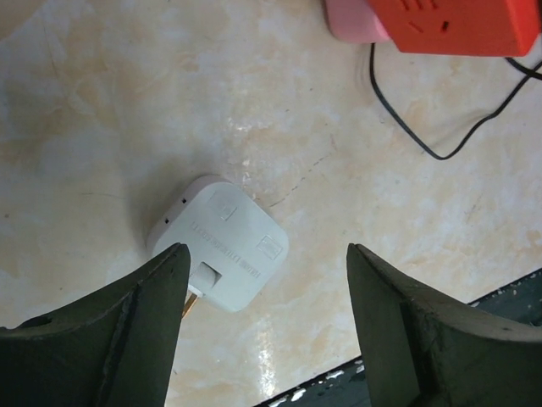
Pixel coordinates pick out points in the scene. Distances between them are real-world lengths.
point x=420, y=143 to point x=456, y=208 straight line: 3.4in
point x=52, y=238 to point x=96, y=80 straight line: 2.8in
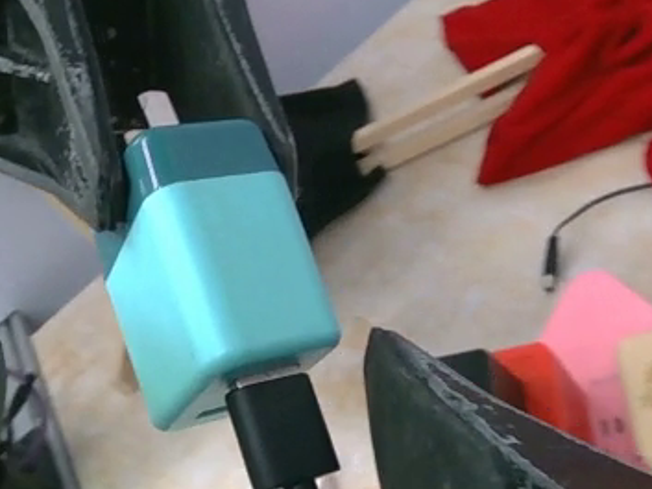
point x=333, y=189 to point x=285, y=331 straight line: 21.4in
point x=266, y=139 to point x=17, y=460 straight line: 23.3in
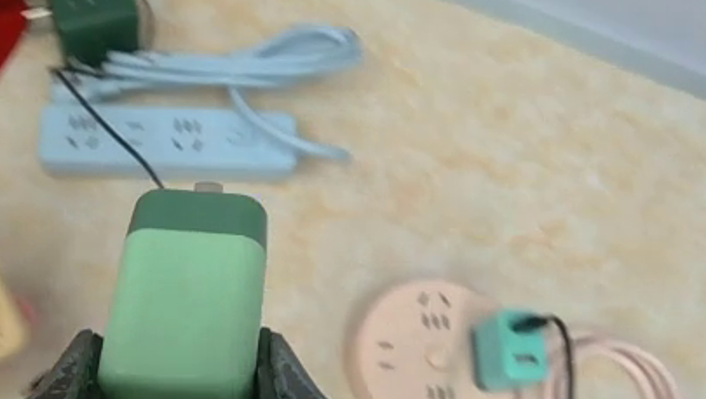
point x=623, y=60 to point x=417, y=51 straight line: 6.7in
point x=602, y=187 to point x=2, y=121 straight line: 17.2in
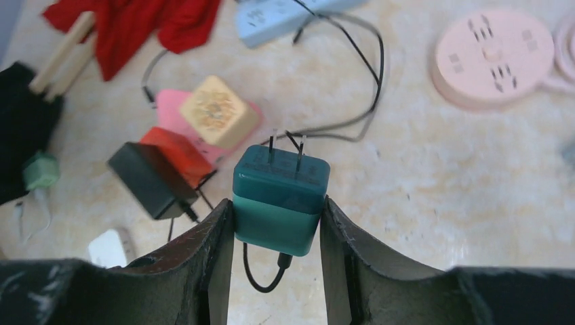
point x=445, y=27 to point x=426, y=93 straight line: 3.3in
point x=81, y=106 to point x=232, y=33 straight line: 11.2in
